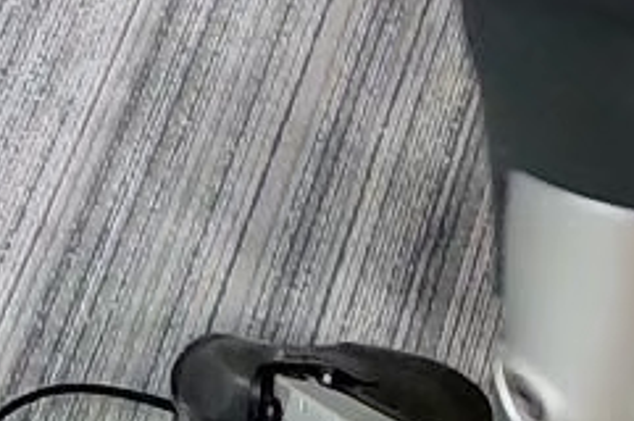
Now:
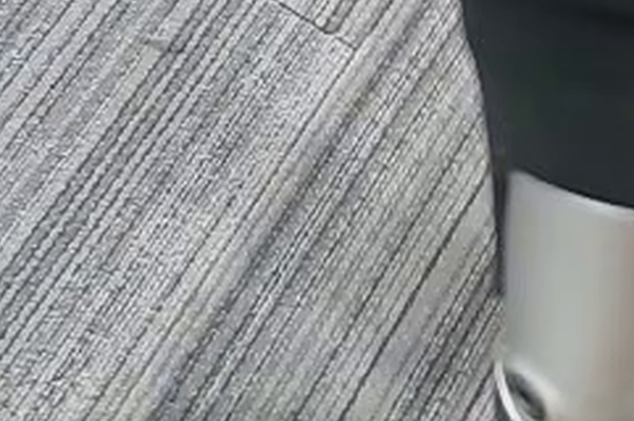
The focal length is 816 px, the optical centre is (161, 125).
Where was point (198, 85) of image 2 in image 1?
[5, 3]
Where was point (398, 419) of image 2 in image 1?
[269, 299]
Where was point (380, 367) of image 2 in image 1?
[244, 252]
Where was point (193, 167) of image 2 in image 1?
[16, 91]
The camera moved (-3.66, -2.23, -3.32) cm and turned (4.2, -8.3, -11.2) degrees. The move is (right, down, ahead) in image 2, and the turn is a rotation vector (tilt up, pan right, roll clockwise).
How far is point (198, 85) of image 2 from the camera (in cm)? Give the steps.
Match in image 1: (5, 3)
Lens distortion: small
Without the rotation = (5, 3) rotated by (-4.2, 8.3, 11.2) degrees = (145, 49)
Parallax in x = 145 − 198 = -53 px
Pixels from centre = 145 − 161 = -16 px
Depth = (focal length × move right − pixels from centre × move ahead) / parallax = (816 × (-3.66) − (-16) × (-3.32)) / (-53) = (-2986.56 − 53.12) / (-53) = -3039.68 / (-53) = 57.4 cm
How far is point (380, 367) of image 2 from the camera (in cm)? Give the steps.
Match in image 1: (244, 252)
Lens distortion: small
Without the rotation = (244, 252) rotated by (-4.2, 8.3, 11.2) degrees = (334, 344)
Parallax in x = 334 − 380 = -46 px
Pixels from centre = 334 − 161 = 173 px
Depth = (focal length × move right − pixels from centre × move ahead) / parallax = (816 × (-3.66) − 173 × (-3.32)) / (-46) = (-2986.56 − (-574.36)) / (-46) = -2412.2 / (-46) = 52.4 cm
